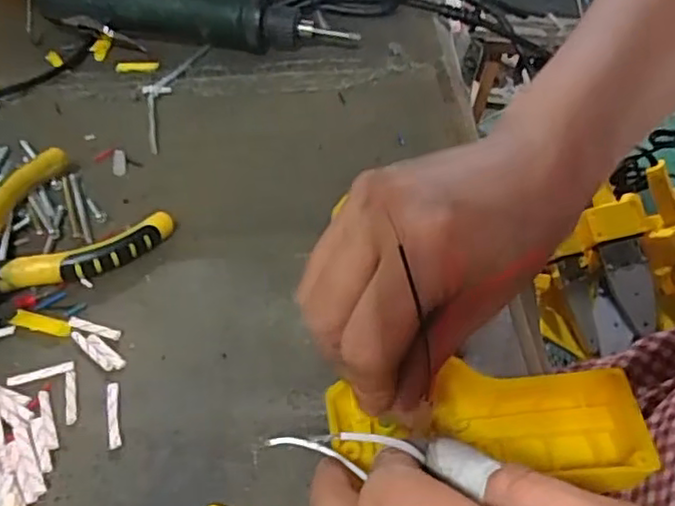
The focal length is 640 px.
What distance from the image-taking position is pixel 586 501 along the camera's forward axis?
0.16 meters

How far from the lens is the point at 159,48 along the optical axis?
52.3 cm

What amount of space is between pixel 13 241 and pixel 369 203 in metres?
0.24

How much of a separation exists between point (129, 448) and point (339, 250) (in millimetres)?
124

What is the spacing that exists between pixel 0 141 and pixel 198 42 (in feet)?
0.56

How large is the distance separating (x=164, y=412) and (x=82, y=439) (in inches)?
1.32

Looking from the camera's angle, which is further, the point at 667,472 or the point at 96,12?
the point at 96,12

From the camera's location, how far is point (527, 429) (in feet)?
0.83

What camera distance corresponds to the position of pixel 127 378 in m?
0.29

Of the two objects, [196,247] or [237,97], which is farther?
[237,97]

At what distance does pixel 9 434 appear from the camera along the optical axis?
0.27 meters

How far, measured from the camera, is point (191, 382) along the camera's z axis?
0.28 meters

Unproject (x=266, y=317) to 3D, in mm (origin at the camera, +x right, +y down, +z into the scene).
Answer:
(-34, 31, 306)

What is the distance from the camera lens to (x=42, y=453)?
0.851ft

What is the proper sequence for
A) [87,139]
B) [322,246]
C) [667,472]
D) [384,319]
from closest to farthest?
[384,319], [322,246], [667,472], [87,139]

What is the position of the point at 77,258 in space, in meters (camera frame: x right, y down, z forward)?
(-0.130, 0.003, 0.327)

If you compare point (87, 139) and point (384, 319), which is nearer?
point (384, 319)

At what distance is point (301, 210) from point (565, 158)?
0.17 metres

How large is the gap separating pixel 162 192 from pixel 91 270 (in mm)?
72

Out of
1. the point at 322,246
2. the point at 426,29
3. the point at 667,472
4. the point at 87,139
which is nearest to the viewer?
the point at 322,246

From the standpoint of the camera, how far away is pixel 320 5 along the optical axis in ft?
1.83

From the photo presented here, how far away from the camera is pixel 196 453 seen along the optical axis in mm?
258

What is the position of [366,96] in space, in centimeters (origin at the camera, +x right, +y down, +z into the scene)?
(2.1, -10.9, 45.6)
